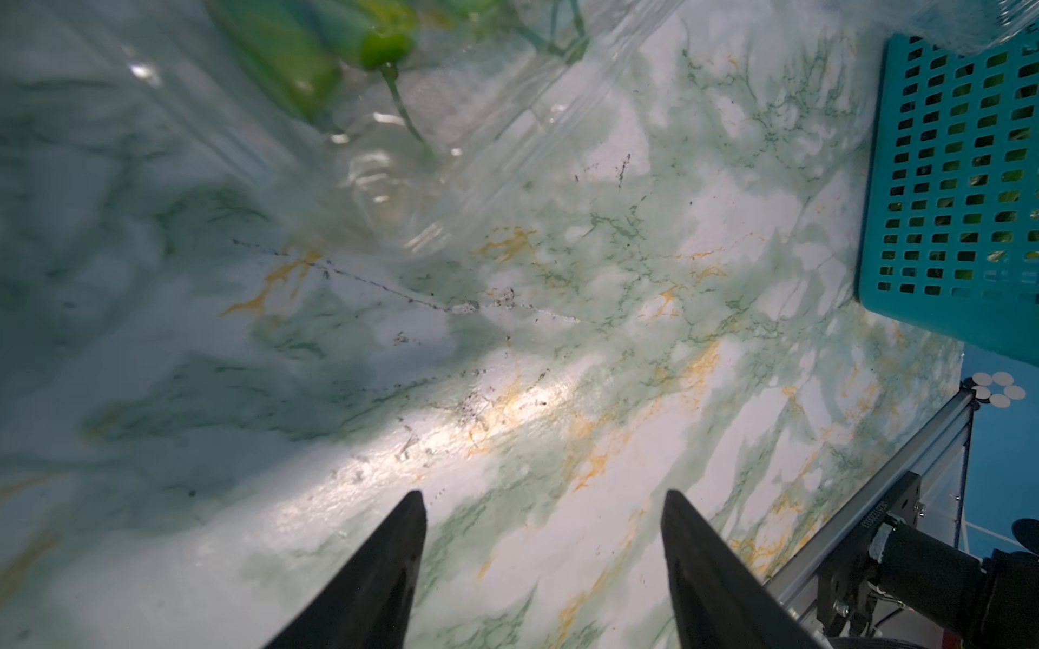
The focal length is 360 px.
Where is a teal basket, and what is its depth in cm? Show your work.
Pixel: (950, 237)
Opposite edges: (948, 52), (948, 335)
Size in pixels = 335 - 52 = 283 px
True size ≈ 17.2 cm
Depth = focal length * true size / size in pixels = 360 * 17.2 / 283 = 21.9 cm
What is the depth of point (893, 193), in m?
0.265
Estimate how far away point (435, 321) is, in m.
0.130
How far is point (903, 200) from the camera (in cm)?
25.6
